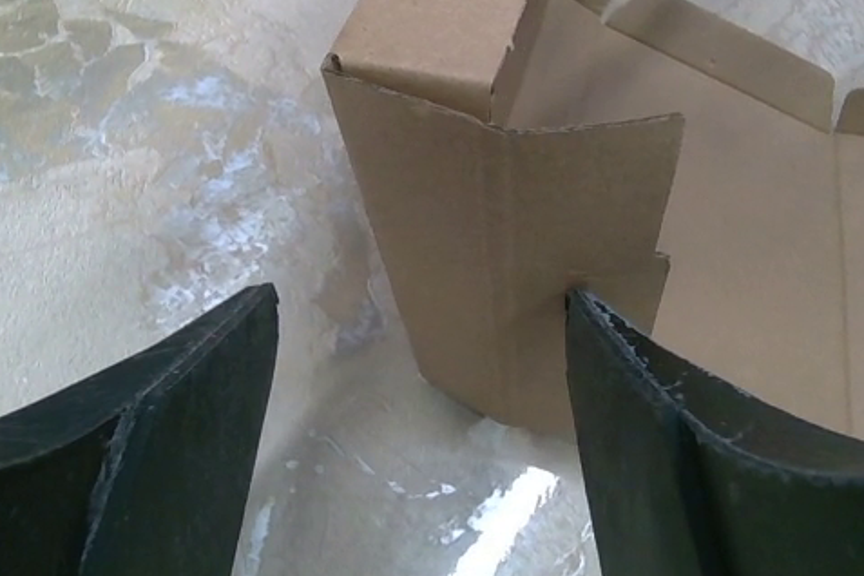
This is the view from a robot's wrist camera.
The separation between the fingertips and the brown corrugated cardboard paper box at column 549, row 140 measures 5.0 cm.
